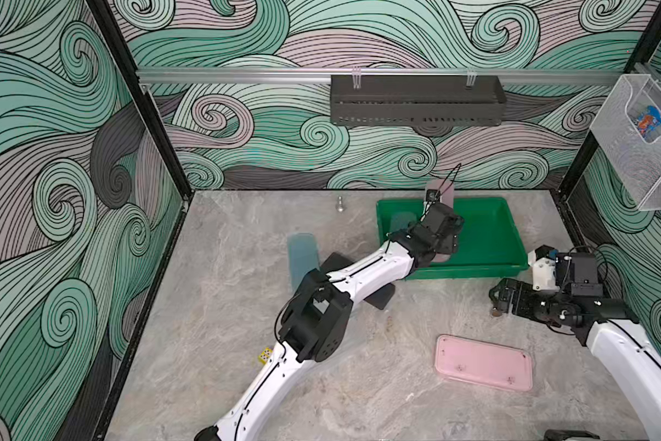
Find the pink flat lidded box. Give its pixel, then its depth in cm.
(456, 357), 87.6 cm
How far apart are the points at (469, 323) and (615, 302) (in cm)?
39.6
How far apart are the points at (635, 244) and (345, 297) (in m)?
0.785
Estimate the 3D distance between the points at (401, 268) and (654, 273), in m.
0.627
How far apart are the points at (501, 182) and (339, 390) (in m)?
0.805
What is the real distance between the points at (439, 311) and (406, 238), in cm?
28.7
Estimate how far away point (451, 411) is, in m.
0.830
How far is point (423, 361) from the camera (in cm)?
89.4
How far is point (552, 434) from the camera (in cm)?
68.4
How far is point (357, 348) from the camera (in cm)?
90.9
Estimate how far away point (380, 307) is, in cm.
98.2
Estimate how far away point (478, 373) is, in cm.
84.8
